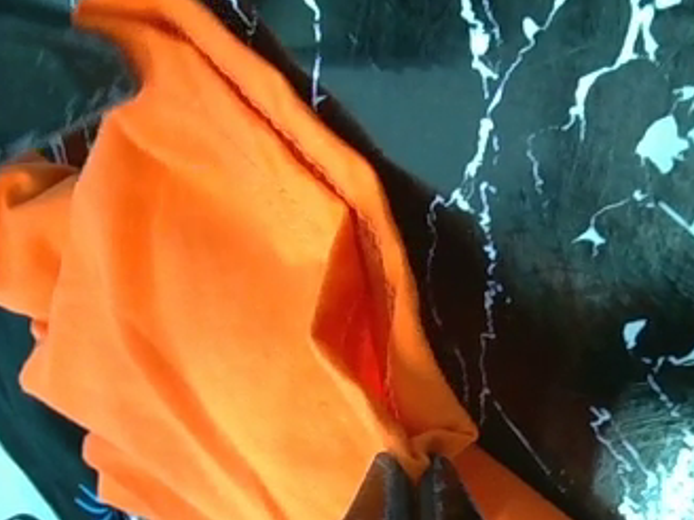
Query: The spot at 261,286 is how far from the camera?
Result: About 7.7 inches
Query: From the camera's point of view, which is nearer: the spot at 555,354 or the spot at 640,256?
Result: The spot at 640,256
Query: Which object has the greater depth, the spot at 496,463 or the spot at 102,165?
Result: The spot at 102,165
Query: Estimate the camera's range to the spot at 614,136.
Result: About 4.5 inches
